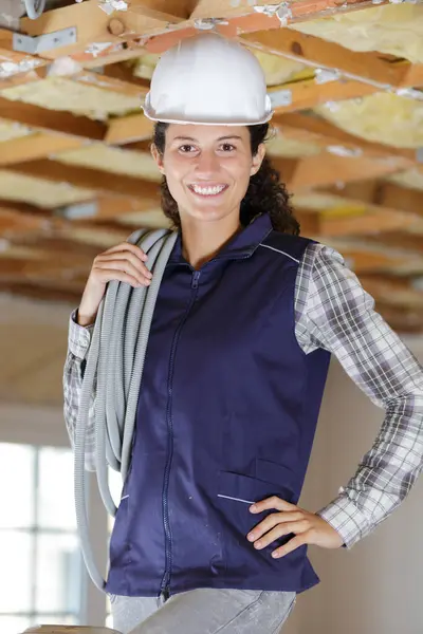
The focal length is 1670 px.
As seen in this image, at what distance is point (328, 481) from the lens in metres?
12.2

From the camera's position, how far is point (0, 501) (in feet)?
32.6

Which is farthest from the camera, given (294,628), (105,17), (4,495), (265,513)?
(294,628)

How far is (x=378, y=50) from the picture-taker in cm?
463

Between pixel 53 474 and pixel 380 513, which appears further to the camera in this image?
pixel 53 474

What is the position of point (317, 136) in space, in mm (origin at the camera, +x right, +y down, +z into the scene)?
(359, -609, 5651)

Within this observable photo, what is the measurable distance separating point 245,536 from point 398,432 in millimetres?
317

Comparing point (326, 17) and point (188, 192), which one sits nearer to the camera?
point (188, 192)

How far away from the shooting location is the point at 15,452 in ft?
32.8

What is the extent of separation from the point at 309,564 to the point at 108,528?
24.8 feet

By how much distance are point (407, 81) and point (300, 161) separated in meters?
1.80

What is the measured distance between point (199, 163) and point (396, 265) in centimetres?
647

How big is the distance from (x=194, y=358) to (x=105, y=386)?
0.83ft

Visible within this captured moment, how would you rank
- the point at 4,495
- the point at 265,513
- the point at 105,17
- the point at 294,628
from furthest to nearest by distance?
the point at 294,628 → the point at 4,495 → the point at 105,17 → the point at 265,513

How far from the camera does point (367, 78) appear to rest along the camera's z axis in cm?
475

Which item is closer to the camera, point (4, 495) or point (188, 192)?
point (188, 192)

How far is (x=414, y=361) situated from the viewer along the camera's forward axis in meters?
2.83

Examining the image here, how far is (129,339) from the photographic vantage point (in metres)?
2.97

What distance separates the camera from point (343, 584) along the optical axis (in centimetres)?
1213

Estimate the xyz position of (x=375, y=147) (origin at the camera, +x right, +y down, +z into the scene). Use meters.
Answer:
(0.58, -0.60, 5.89)

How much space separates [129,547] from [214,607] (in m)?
0.26

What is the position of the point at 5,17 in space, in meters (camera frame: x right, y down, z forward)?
(-0.54, -0.78, 4.36)

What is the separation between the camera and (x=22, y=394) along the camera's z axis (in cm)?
1010
